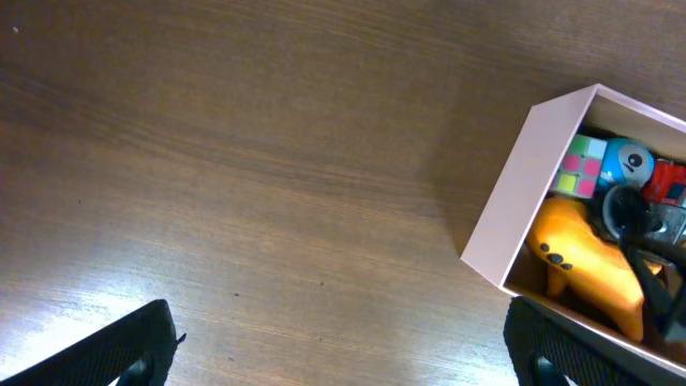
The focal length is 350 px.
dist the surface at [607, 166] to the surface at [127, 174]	0.506m.
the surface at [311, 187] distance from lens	0.392m.
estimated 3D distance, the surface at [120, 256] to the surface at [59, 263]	0.075m.
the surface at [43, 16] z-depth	0.390m.
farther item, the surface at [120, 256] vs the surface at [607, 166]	The surface at [120, 256].
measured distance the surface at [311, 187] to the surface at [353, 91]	0.116m.
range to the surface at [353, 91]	0.386m.
